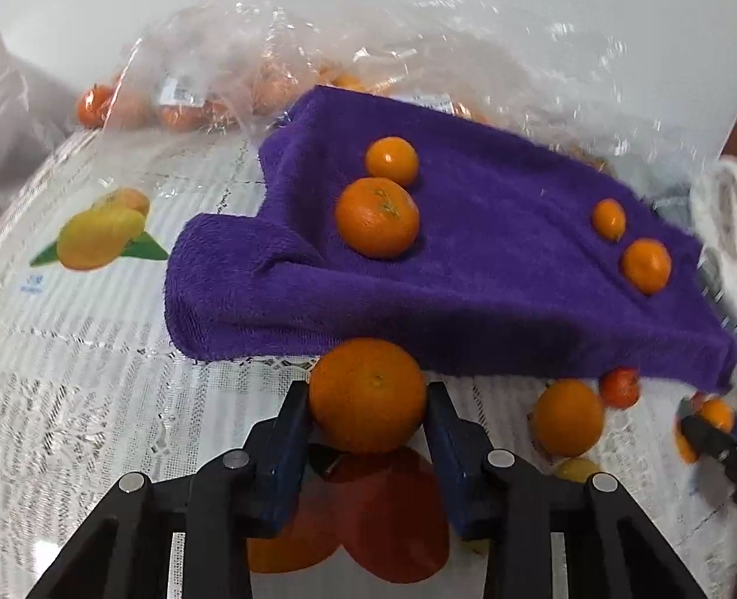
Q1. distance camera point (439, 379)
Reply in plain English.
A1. Point (439, 379) is at a depth of 144 millimetres.

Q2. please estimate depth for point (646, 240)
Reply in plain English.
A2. The camera sees point (646, 240) at a depth of 209 millimetres.

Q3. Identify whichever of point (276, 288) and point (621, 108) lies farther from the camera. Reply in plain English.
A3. Between point (276, 288) and point (621, 108), the object deeper in the scene is point (621, 108).

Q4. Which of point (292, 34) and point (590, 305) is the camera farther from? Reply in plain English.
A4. Depth comparison of point (292, 34) and point (590, 305): the farther is point (292, 34).

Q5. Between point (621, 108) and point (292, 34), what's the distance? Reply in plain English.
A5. As the crow flies, point (621, 108) to point (292, 34) is 334 millimetres.

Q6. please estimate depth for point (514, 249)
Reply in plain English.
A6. The depth at point (514, 249) is 210 millimetres.

